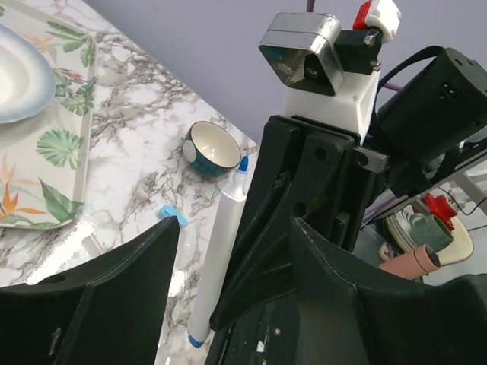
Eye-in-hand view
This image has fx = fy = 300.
Query: I need to know whether the blue cap at [196, 344] is less than 5.3 inches from the hand's fingertips.
A) Yes
B) No
Result: A
